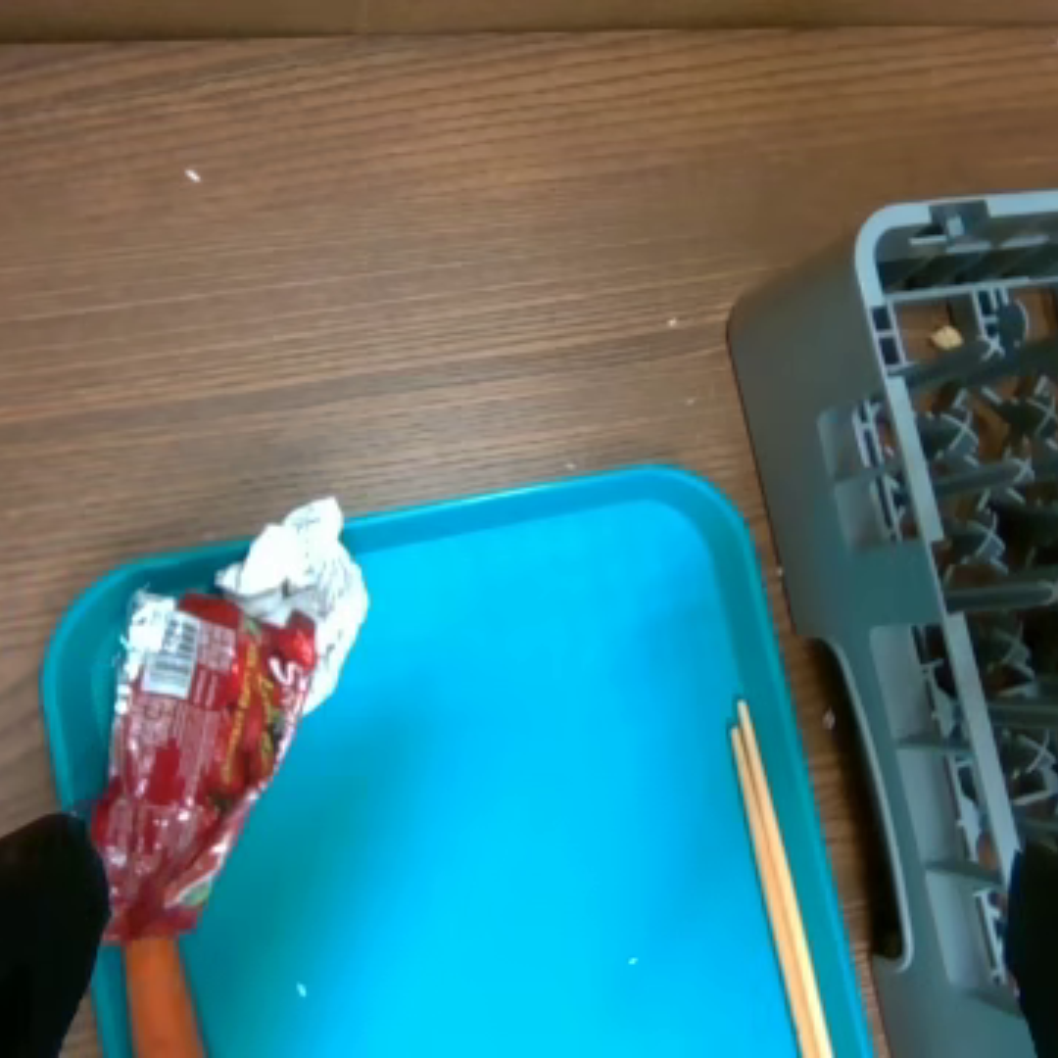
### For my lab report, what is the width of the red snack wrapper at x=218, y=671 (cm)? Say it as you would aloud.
Six centimetres.

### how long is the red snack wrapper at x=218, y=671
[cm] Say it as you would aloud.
Twelve centimetres.

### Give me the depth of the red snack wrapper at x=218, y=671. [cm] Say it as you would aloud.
Thirty-six centimetres.

